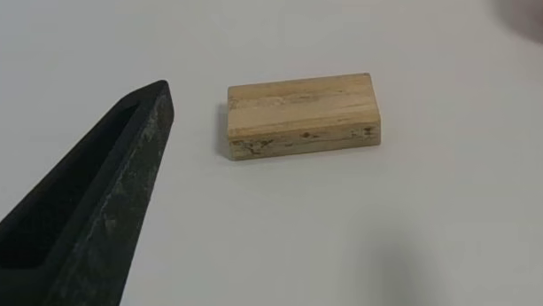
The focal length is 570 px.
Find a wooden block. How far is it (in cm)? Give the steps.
Pixel: (296, 116)
Opposite edges: (227, 124), (377, 108)
Size in the image = √((377 − 227)² + (124 − 108)²) = 151 px
Actual size ≈ 6.0 cm
Distance = focal length × actual size / size in the image = 570 × 6.0 / 151 = 22.6 cm
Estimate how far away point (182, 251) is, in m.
0.207
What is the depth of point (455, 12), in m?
0.302
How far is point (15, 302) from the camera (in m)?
0.067
